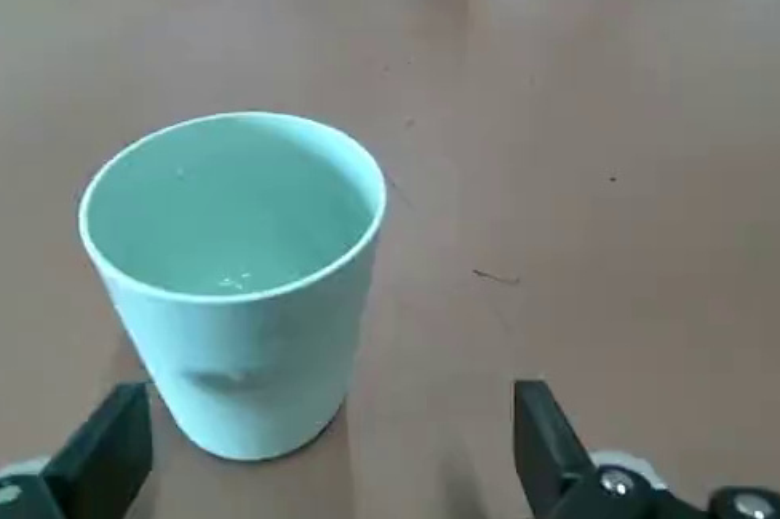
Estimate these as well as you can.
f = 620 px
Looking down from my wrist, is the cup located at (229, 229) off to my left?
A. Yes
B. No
A.
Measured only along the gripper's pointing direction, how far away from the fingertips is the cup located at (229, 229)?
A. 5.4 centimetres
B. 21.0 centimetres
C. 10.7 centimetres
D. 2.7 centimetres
A.
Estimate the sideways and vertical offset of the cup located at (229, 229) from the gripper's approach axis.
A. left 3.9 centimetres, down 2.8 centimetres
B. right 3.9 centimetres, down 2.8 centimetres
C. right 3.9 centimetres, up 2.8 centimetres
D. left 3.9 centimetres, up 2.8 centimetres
D.
